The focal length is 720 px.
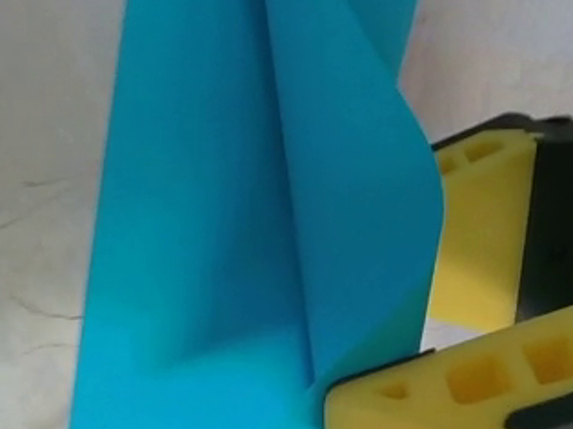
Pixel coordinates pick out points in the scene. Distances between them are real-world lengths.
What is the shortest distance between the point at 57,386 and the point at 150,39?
59 millimetres

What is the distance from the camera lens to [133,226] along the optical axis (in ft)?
0.406

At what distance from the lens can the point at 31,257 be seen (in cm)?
10.8

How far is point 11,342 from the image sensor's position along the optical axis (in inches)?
4.25

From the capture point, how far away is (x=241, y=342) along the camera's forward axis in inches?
6.33

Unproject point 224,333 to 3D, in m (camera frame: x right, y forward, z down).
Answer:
(-0.013, 0.155, 0.026)

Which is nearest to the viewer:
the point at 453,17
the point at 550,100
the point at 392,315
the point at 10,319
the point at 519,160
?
the point at 10,319

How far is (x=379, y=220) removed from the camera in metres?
0.130

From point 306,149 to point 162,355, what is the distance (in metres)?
0.049

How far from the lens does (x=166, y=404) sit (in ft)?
0.471

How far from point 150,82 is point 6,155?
2.8 centimetres

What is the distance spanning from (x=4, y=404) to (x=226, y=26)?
0.244ft

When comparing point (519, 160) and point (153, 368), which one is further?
point (519, 160)

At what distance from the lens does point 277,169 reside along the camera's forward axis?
15.6 centimetres

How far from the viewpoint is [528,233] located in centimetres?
18.2

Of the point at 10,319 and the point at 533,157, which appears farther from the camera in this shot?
the point at 533,157

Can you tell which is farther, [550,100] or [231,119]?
[550,100]

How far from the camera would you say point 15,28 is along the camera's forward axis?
0.317 ft

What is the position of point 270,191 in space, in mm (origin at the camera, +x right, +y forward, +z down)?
(-3, 156, -5)

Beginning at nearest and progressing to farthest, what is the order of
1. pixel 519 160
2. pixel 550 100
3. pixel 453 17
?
1. pixel 519 160
2. pixel 453 17
3. pixel 550 100

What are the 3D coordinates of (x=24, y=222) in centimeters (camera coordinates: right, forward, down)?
(-3.8, 10.5, 0.1)

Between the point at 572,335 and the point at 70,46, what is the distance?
8.9 centimetres
